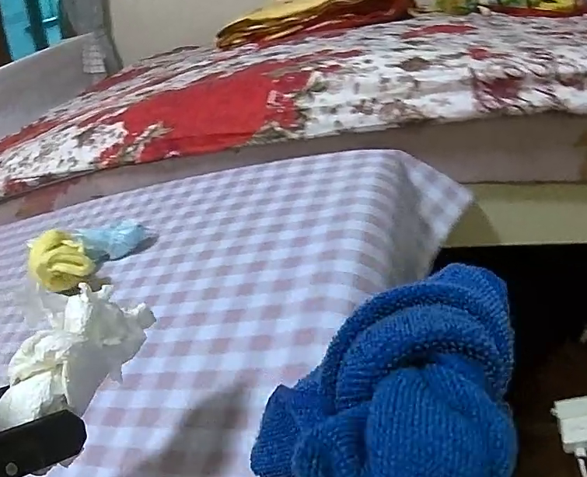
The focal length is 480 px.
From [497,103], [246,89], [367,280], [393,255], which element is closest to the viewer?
[367,280]

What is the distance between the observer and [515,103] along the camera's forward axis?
0.489 m

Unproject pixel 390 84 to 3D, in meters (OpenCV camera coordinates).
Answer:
(0.106, -0.185, 0.540)

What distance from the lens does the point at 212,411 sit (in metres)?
0.249

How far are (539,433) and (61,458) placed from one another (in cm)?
67.5

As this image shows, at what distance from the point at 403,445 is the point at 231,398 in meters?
0.191

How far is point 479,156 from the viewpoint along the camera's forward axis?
54.3cm

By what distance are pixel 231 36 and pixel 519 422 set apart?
1159mm

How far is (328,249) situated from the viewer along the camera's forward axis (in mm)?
361

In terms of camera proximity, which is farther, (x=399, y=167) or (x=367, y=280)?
(x=399, y=167)

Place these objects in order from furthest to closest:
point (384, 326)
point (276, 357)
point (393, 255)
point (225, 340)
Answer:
point (393, 255), point (225, 340), point (276, 357), point (384, 326)

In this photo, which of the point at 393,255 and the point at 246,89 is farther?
the point at 246,89

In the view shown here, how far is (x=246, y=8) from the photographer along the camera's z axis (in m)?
2.042

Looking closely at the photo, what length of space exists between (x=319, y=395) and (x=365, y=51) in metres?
0.637

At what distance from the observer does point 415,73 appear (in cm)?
53.4

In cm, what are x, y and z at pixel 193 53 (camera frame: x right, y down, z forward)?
(-35.7, -62.3, 151.0)

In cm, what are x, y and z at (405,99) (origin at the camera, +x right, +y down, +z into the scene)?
(12.3, -16.5, 53.5)

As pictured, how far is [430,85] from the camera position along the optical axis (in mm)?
523

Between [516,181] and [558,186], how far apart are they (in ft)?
0.187

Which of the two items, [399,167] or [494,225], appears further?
[494,225]

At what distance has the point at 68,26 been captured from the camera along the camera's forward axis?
2.081 m

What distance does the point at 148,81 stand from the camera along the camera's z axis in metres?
1.090

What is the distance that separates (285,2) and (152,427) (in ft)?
4.098
